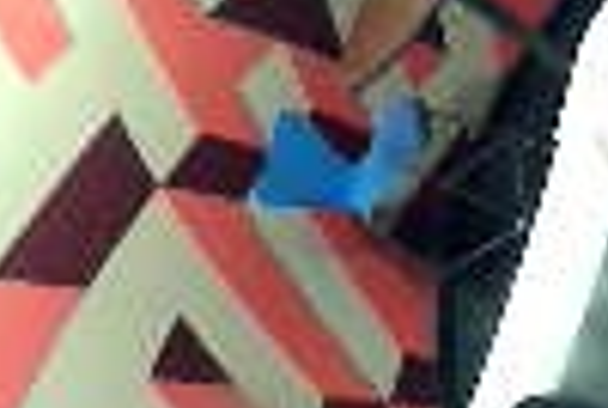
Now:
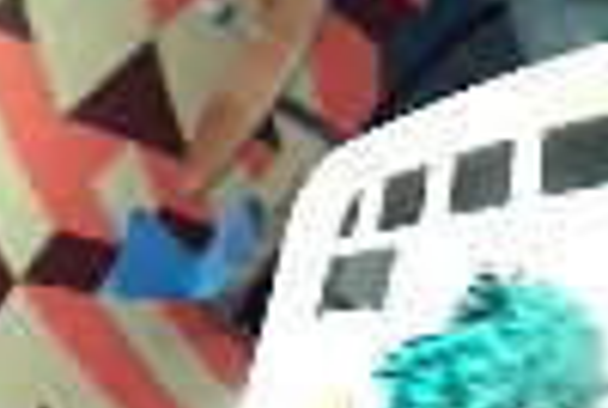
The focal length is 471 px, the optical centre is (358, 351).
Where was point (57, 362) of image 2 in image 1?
[198, 270]
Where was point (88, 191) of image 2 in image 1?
[234, 93]
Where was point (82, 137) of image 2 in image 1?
[228, 36]
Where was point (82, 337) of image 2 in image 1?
[225, 245]
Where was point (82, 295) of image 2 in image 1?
[227, 200]
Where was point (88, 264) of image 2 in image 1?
[234, 169]
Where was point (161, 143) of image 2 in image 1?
[314, 41]
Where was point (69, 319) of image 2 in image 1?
[213, 225]
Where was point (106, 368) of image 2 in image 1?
[249, 279]
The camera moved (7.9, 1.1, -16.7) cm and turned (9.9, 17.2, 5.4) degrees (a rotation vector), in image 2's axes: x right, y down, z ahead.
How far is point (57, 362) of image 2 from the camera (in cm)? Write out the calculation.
Match in image 1: (198, 270)
Lens distortion: too large to triangulate
Depth: about 159.3 cm
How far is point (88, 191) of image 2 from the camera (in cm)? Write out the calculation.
Match in image 1: (234, 93)
Lens distortion: too large to triangulate
Depth: about 193.0 cm
